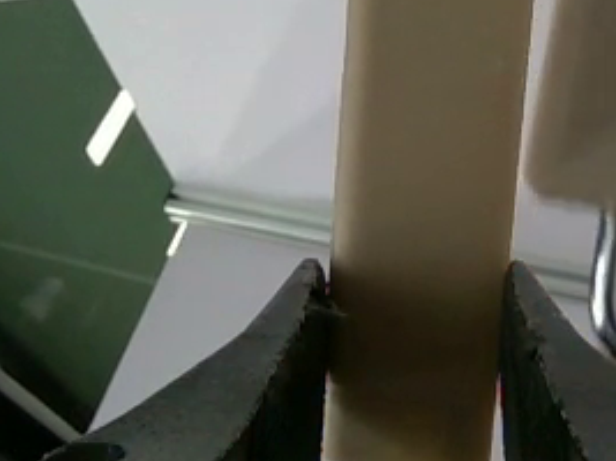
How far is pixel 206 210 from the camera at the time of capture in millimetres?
970

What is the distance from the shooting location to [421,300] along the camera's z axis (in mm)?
133

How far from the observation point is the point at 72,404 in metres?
2.759

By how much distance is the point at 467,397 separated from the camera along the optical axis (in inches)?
5.20

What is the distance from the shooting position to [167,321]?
3.078 ft

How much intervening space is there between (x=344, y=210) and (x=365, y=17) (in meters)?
0.028

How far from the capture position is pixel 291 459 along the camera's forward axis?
0.091 m

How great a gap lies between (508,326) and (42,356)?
2396mm

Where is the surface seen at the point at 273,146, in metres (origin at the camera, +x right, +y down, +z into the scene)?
(-0.030, -0.078, 0.843)

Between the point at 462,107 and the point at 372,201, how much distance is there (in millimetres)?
19

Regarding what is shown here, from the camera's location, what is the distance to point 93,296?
1891 millimetres

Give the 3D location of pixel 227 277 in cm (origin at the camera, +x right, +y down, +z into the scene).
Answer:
(-7.9, 4.6, 94.7)

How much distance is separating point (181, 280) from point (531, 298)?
0.850 meters

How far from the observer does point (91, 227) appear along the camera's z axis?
5.292 ft

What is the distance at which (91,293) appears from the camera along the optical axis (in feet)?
6.178

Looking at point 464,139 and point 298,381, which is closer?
point 298,381

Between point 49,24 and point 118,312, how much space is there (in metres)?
0.845

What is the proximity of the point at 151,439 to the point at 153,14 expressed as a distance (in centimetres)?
68.4

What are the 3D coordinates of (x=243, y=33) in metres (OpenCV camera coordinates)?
(-0.049, -0.154, 0.711)
